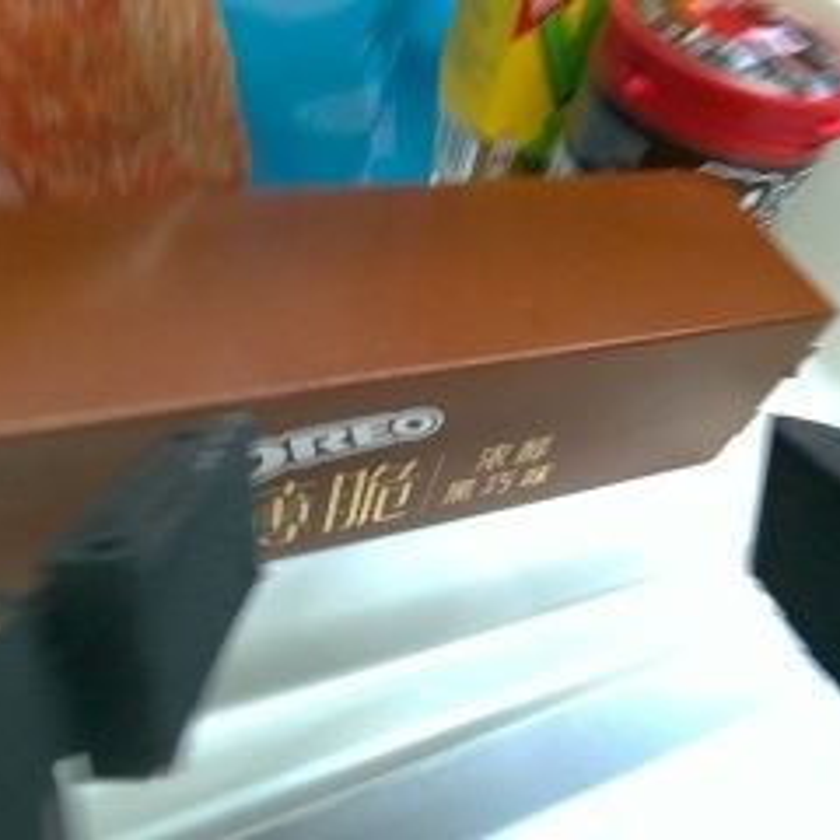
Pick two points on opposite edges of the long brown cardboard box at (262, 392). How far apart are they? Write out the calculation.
Actual size ≈ 6.8 cm
Opposite edges: (250, 196), (273, 559)
Size in the image = √((273 − 250)² + (559 − 196)²) = 364 px
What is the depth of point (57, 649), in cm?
6.6
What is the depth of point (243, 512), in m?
0.088
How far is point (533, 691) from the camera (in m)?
0.145
